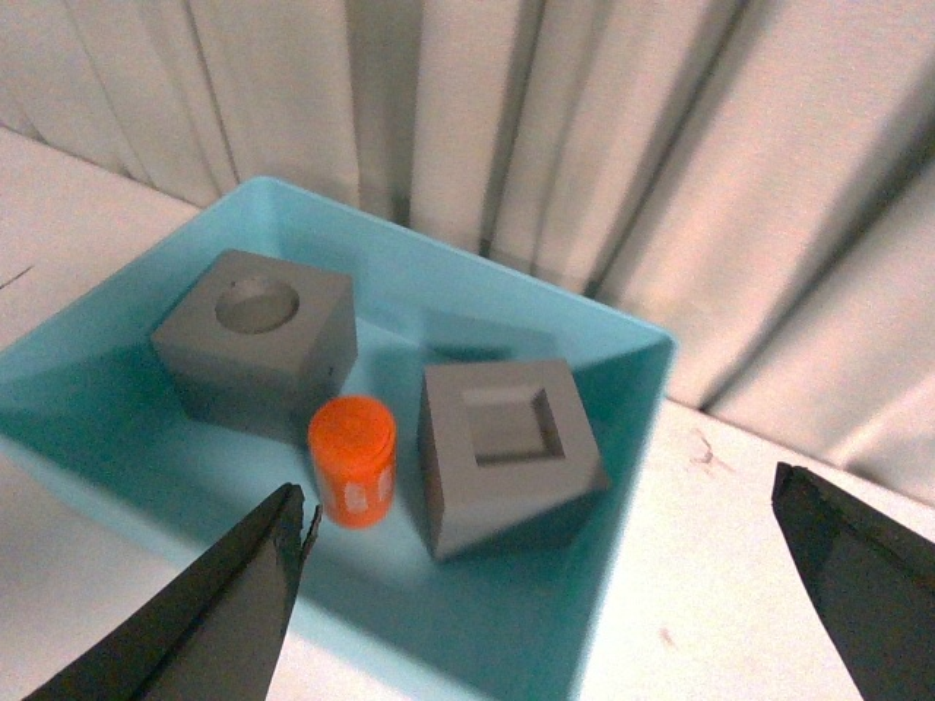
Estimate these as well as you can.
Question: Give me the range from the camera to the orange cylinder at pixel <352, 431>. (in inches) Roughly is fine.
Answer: 12 inches

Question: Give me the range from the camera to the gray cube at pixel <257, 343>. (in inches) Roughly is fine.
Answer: 14 inches

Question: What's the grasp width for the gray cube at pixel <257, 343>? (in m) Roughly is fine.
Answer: 0.12 metres

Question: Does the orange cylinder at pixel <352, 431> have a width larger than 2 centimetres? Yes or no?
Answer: yes

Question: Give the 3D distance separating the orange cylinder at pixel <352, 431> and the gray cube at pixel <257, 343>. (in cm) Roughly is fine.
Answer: 8 centimetres

